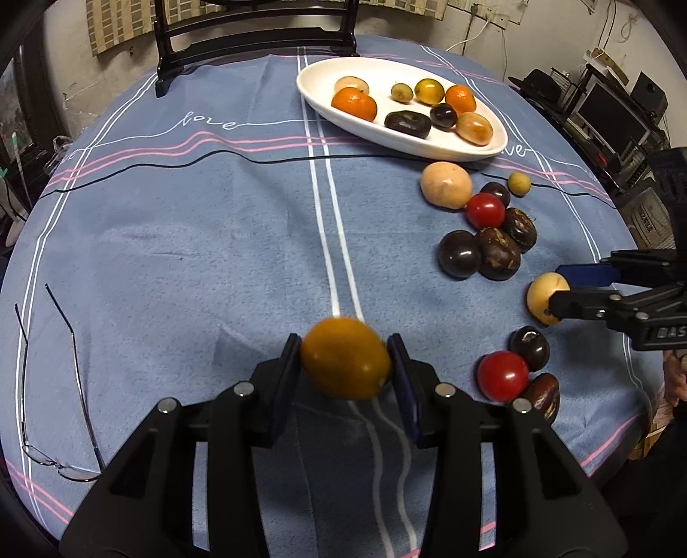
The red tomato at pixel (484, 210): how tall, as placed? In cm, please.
2.8 centimetres
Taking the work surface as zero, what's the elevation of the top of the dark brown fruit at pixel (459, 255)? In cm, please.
2.2 centimetres
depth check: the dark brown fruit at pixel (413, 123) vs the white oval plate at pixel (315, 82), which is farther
the white oval plate
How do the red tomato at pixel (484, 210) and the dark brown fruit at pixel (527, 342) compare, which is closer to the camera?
the dark brown fruit
